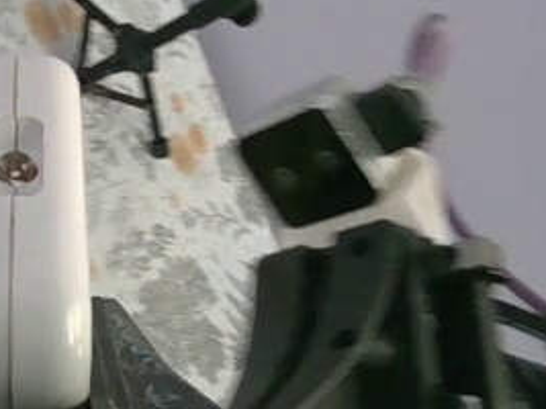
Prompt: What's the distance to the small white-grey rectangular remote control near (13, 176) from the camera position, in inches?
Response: 4 in

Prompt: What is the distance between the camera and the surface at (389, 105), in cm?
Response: 31 cm

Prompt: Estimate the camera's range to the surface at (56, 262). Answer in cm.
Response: 10 cm

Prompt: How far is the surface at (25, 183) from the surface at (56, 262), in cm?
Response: 1 cm

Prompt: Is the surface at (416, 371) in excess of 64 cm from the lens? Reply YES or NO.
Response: NO

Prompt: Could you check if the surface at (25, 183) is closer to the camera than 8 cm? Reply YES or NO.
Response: NO

